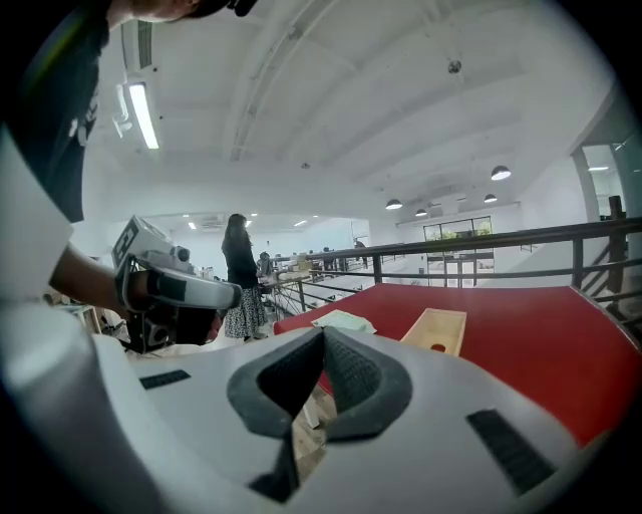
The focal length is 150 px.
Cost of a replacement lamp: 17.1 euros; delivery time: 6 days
Query: Find the distance between the point at 429,180 and the camera. Tell me briefly.
Result: I'd say 4.82 m.
Query: Compare the depth of the point @ 343,322 and the point at 205,190. Which is farther? Tell me briefly.
Result: The point at 205,190 is more distant.
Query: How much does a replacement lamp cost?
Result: 17.1 euros
Query: Which object has the greater depth, the container @ 435,330 or the point at 225,342? Tell me briefly.
Result: The point at 225,342 is farther.
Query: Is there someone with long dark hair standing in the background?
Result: Yes, there is.
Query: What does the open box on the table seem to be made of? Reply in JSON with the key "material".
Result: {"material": "wood"}
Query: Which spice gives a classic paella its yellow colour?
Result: Saffron
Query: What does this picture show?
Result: A fisheye view past a dark gripper's jaws shows a red-topped table with a small box and a pale green cloth on it, in a bright white room with a railing and a person standing in the background.
